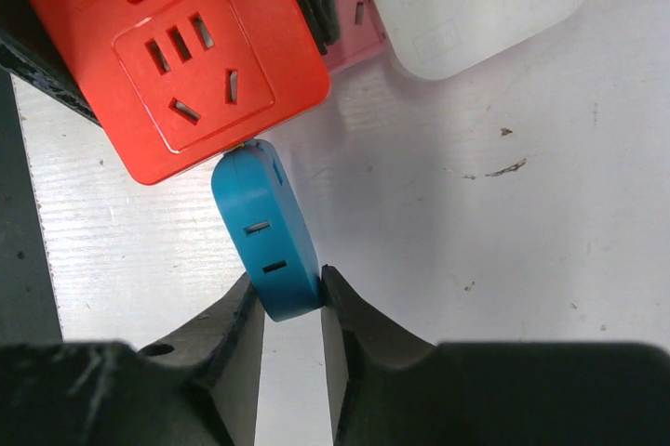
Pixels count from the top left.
Would the horizontal pixel coordinate of the centre be smaller than that of the red cube socket?
Answer: no
After turning the image a quarter turn counterclockwise, would the pink power strip sit above or below the red cube socket?
Answer: above
